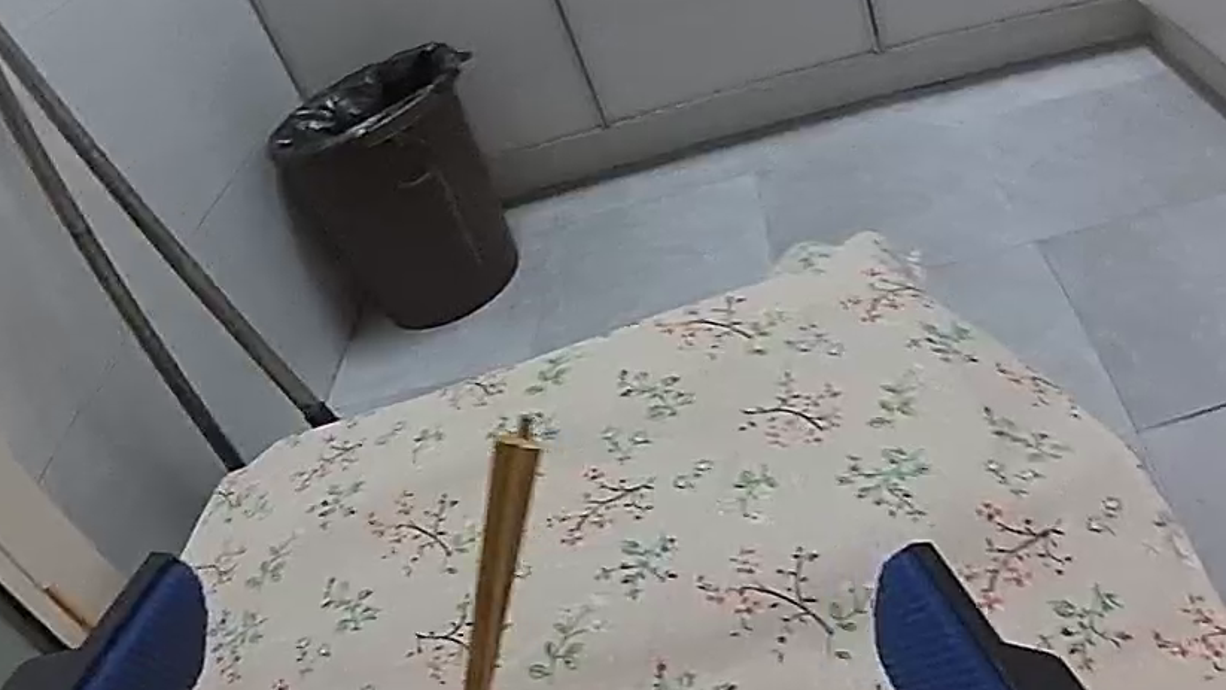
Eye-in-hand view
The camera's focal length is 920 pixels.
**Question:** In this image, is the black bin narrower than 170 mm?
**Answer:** No.

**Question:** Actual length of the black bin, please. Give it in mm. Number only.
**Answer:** 372

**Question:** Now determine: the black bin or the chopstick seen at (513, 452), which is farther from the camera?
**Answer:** black bin

